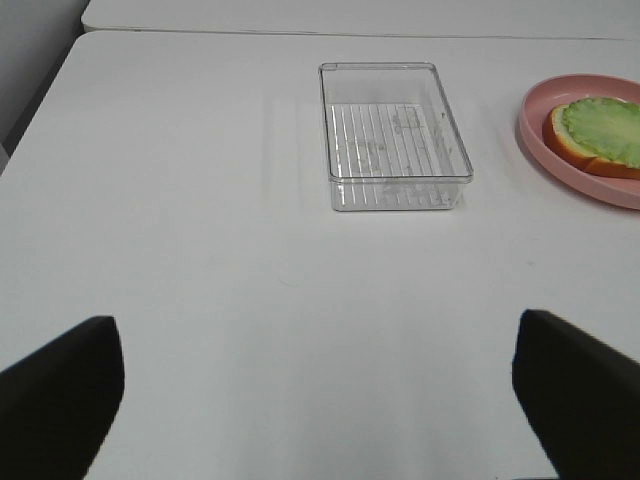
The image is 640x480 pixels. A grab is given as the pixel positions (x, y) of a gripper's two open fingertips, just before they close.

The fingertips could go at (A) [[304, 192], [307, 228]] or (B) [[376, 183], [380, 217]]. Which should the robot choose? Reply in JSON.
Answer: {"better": "B", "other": "misses"}

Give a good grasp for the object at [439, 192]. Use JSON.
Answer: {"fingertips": [[418, 136], [465, 135]]}

